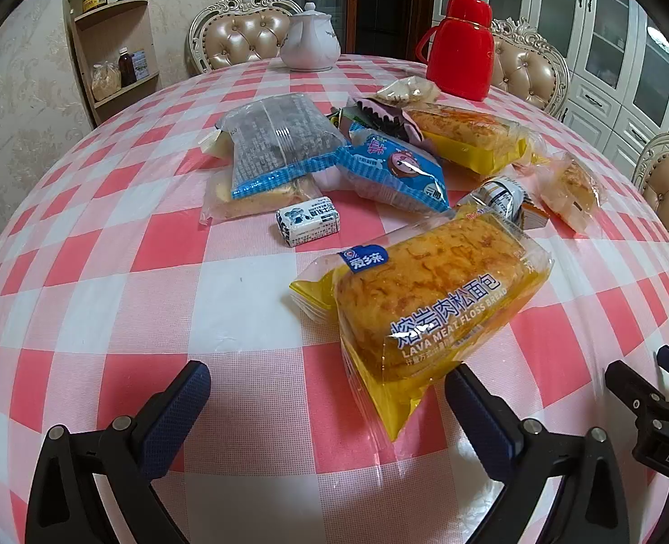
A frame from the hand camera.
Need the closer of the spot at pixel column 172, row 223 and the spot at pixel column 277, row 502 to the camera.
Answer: the spot at pixel column 277, row 502
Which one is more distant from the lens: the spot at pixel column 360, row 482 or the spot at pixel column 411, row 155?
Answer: the spot at pixel column 411, row 155
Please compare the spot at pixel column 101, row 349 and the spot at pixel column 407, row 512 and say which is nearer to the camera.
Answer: the spot at pixel column 407, row 512
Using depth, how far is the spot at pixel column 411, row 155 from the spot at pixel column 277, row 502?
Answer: 0.185 m
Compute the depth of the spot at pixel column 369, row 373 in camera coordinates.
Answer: 0.088 m
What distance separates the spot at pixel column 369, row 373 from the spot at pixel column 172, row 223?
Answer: 0.156 m
